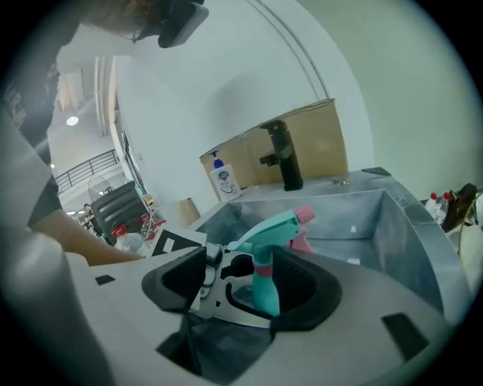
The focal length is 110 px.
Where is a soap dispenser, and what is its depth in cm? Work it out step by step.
Location: (223, 179)
Opposite edges: (211, 152), (233, 198)
Size in pixels = sqrt((233 - 211)^2 + (198 - 152)^2) = 51 px
Physical size: about 17.0 cm
Depth = focal length * physical size / size in pixels = 110 * 17.0 / 51 = 36.7 cm
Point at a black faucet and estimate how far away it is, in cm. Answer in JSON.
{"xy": [284, 156], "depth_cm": 17.6}
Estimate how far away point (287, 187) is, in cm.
29.4
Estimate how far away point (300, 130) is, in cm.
28.6
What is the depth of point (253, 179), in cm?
45.4
